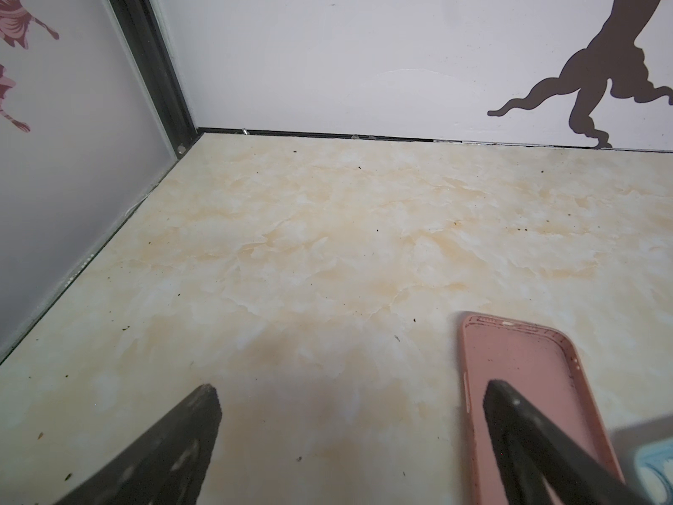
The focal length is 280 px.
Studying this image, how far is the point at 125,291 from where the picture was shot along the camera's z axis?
0.759 feet

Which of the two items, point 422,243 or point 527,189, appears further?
point 527,189

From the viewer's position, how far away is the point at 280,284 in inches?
9.20

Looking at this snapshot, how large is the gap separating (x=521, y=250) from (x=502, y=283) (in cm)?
4.9

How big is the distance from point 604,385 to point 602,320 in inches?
2.08

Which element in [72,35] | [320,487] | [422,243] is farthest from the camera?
[72,35]

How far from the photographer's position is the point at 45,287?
279 mm

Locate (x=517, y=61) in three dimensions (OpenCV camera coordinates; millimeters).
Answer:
(241, -238, 353)

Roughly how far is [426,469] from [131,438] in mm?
162

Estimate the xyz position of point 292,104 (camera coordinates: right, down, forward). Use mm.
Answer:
(-64, -206, 415)

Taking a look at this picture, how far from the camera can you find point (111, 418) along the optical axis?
17.3 cm

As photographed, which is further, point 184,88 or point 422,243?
point 184,88

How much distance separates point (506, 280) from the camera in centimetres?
23.3

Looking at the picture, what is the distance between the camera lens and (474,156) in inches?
14.52

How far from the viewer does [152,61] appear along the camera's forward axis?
37.0 centimetres

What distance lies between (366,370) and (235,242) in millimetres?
160

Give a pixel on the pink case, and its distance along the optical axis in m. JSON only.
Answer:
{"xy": [518, 354], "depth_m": 0.188}

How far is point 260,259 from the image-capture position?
251mm
